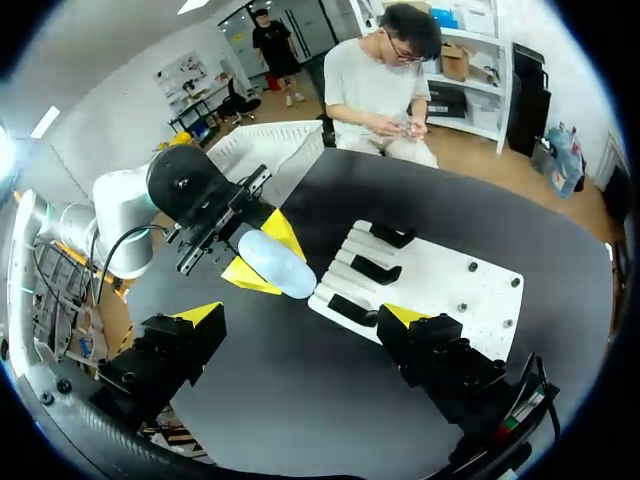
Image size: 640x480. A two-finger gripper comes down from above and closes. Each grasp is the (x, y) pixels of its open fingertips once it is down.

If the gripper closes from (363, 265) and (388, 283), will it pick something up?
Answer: No

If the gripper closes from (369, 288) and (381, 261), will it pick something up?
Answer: Yes

